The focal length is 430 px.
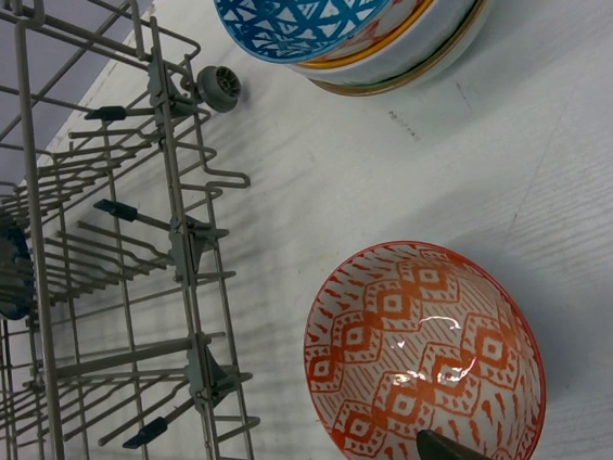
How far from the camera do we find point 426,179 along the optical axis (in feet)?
0.72

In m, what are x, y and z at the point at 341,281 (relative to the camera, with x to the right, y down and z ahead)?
(0.016, 0.024, 0.197)

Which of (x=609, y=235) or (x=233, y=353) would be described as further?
(x=233, y=353)

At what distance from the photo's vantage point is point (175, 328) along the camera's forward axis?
367mm

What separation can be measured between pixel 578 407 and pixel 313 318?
123 mm

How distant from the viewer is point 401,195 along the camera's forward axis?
22.7cm

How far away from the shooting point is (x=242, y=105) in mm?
304

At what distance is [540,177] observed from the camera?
0.18 metres

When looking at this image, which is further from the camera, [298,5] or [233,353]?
[233,353]

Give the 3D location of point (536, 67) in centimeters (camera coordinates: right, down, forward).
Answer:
(10.3, -7.3, 18.8)

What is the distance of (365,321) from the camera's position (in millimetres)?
205

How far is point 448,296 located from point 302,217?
112 mm

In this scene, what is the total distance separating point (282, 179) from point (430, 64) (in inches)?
5.27

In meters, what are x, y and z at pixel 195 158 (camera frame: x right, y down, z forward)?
(-0.086, -0.055, 0.336)

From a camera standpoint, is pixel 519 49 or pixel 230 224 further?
pixel 230 224

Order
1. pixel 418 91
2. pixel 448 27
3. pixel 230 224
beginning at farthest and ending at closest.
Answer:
1. pixel 230 224
2. pixel 418 91
3. pixel 448 27

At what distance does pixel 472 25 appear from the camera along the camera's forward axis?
6.45 inches

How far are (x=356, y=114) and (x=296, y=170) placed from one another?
0.05 meters

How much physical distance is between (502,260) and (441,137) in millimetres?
68

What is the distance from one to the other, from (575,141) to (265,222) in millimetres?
187

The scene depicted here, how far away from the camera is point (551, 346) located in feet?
0.61

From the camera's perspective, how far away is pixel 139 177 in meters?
0.39

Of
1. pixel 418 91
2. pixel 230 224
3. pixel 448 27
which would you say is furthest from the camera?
pixel 230 224
